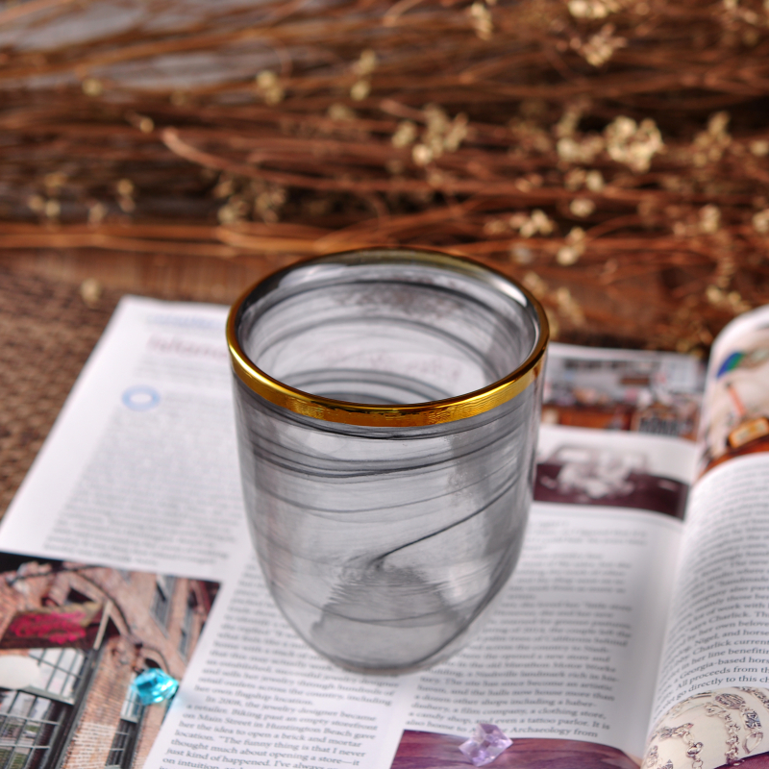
How far back from the lens is the gold rim of glass?

Maybe 27.5 centimetres.

From the camera, how far is the blue gemstone at (154, 686)?

I'd say 34.0 centimetres.

Let me check the distance from the clear faceted crystal at (485, 744) to the blue gemstone at (154, 686).

About 9.7 centimetres.

How much jaw opening does the blue gemstone at (154, 686) require?

Roughly 1.4 centimetres.

how wide is the clear faceted crystal, more than 2.7 centimetres? Reply YES or NO.

NO

Can you estimate how long the gold rim of glass is?

It measures roughly 7.5 centimetres.

